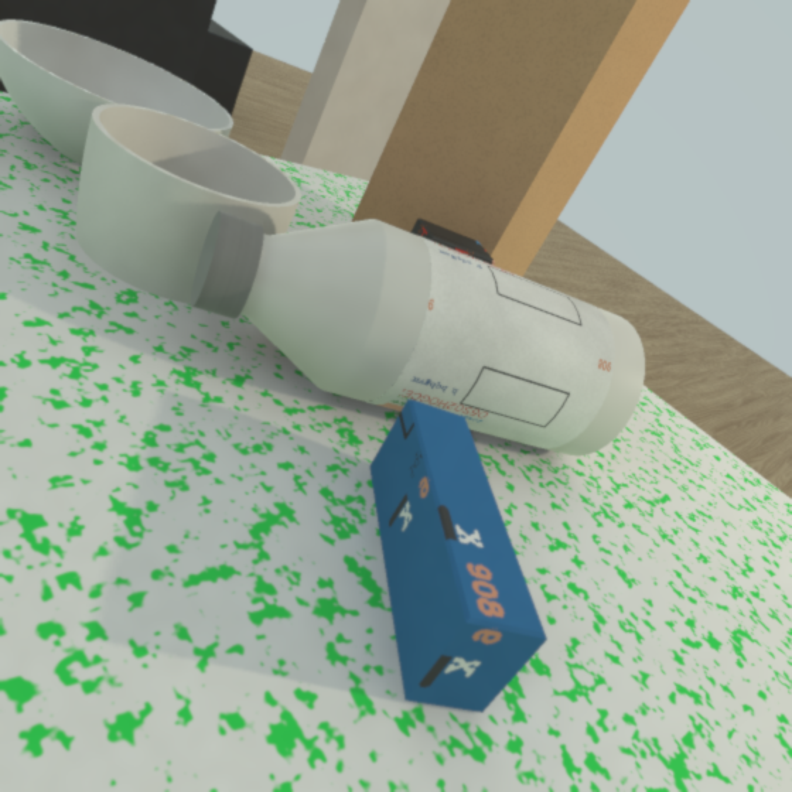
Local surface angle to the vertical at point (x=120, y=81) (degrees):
23
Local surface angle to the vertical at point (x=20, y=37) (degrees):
10
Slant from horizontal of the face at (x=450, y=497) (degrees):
0
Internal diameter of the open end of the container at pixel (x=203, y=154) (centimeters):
7.0
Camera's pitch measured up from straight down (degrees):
63
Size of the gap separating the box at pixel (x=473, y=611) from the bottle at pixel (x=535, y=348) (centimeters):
1.6
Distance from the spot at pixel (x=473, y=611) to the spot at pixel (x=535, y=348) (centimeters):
11.0
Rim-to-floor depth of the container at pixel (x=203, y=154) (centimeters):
3.5
